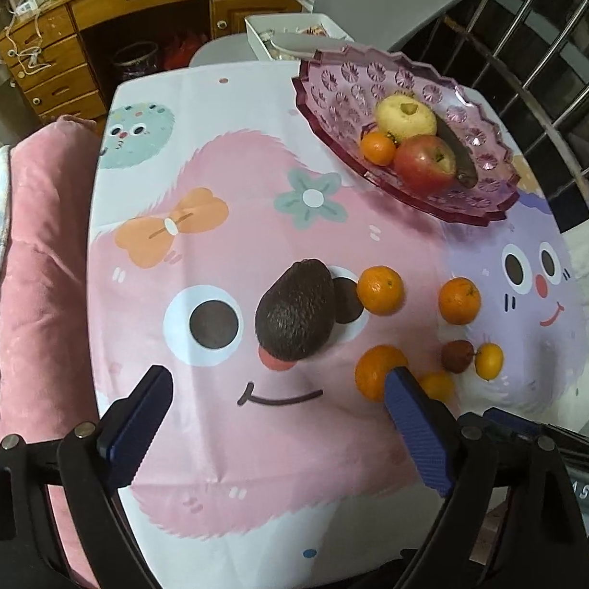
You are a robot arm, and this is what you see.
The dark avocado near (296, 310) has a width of 7.2cm.
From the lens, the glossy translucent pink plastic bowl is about 28.7cm away.
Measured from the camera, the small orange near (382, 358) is 21.0cm away.
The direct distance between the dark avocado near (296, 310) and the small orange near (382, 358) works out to 7.9cm.
